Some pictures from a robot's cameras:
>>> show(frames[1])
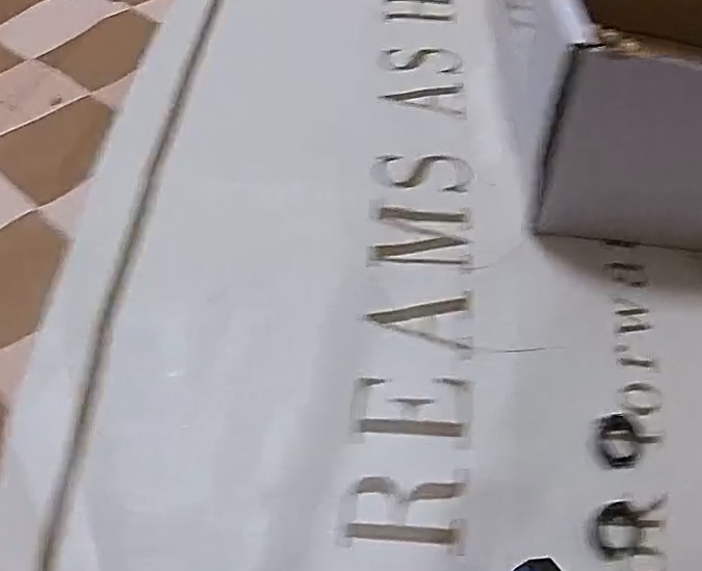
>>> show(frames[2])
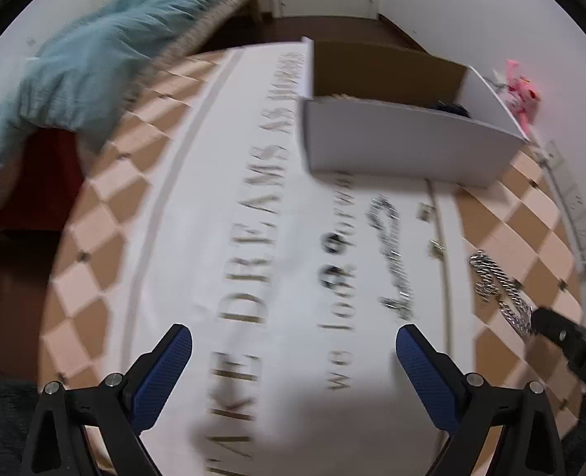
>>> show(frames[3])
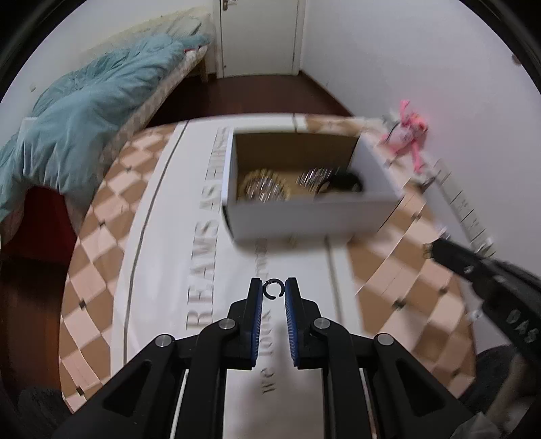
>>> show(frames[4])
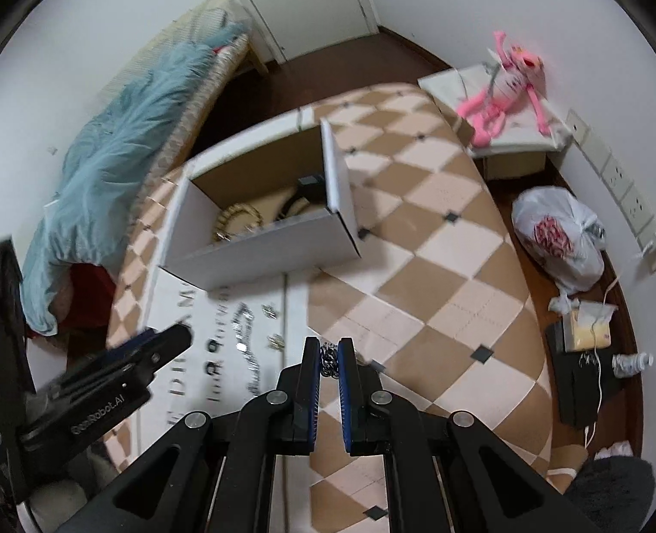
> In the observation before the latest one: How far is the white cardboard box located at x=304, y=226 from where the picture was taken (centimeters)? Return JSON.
{"estimate_cm": 21.5}
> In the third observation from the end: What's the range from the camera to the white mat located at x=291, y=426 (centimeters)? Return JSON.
{"estimate_cm": 12.1}
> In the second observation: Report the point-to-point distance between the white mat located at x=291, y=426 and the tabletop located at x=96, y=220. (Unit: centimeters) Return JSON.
{"estimate_cm": 24.7}
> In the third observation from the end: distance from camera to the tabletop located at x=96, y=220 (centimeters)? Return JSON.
{"estimate_cm": 19.7}
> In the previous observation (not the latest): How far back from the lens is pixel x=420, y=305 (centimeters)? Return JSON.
{"estimate_cm": 19.0}
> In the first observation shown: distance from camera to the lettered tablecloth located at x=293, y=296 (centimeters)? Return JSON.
{"estimate_cm": 17.8}
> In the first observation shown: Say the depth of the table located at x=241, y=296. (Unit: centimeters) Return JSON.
{"estimate_cm": 17.9}
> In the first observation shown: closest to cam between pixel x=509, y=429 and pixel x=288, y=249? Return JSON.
{"estimate": "pixel x=509, y=429"}
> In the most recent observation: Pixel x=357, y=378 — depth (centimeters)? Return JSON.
{"estimate_cm": 8.6}
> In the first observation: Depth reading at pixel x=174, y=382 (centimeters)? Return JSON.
{"estimate_cm": 16.5}
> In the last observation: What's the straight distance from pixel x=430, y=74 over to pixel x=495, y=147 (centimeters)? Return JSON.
{"estimate_cm": 95.4}
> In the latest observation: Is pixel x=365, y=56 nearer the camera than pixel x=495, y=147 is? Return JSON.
{"estimate": false}
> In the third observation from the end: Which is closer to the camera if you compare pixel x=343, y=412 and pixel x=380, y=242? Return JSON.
{"estimate": "pixel x=343, y=412"}
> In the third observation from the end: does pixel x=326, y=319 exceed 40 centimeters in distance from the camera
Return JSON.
{"estimate": false}
